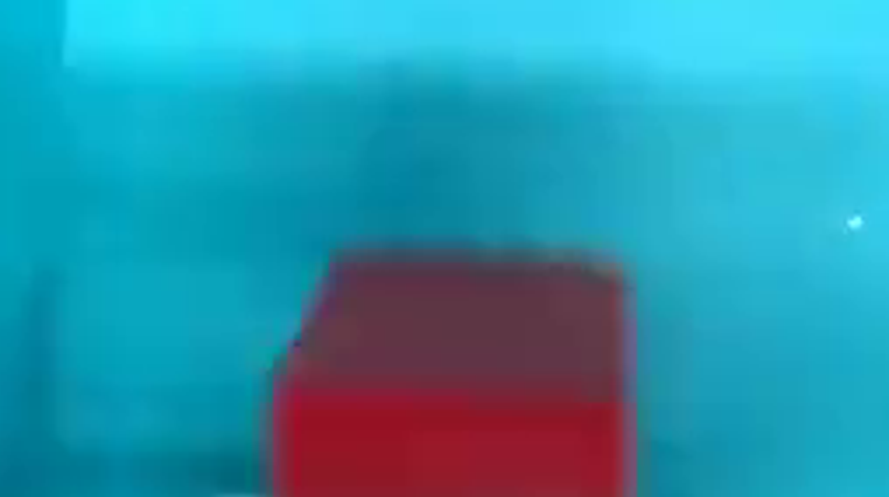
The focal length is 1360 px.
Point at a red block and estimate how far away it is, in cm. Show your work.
Location: (449, 393)
Endpoints: (274, 470), (628, 470)
Size in the image = 628 − 274 = 354 px
Physical size ≈ 4.7 cm
Depth = focal length × physical size / size in the image = 1360 × 4.7 / 354 = 18.1 cm
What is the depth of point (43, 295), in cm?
24.6
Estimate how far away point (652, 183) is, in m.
0.253
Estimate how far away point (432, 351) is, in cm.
19.6
